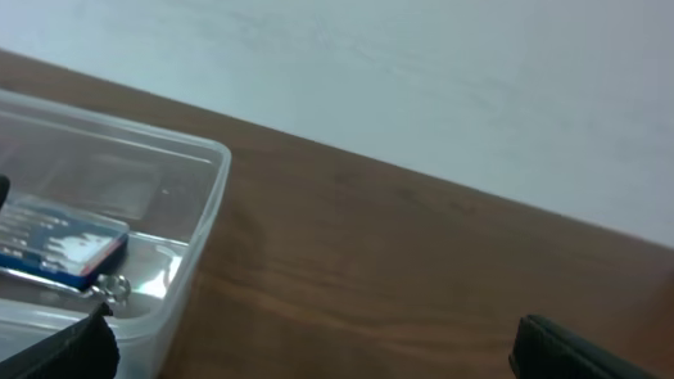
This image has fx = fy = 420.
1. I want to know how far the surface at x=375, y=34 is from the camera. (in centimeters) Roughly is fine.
52cm
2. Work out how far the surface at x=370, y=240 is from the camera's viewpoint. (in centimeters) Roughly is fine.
44cm
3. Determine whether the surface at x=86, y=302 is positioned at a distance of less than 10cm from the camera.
no
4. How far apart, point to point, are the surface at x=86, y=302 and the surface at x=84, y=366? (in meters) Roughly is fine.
0.23m
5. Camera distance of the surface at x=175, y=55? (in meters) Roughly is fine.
0.56m
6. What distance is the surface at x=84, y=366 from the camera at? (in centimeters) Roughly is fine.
8cm
